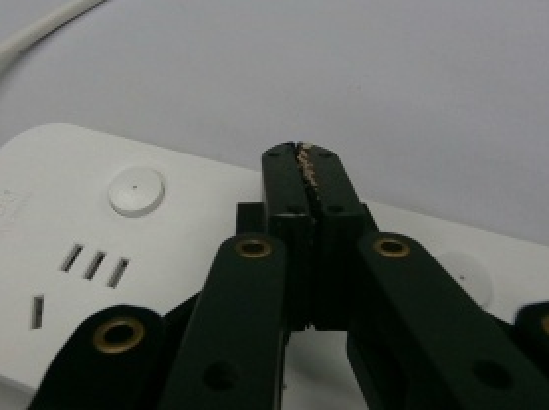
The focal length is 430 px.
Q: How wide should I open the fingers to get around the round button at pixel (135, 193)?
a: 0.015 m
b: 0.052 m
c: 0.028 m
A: a
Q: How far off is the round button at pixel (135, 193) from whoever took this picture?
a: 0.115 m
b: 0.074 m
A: a
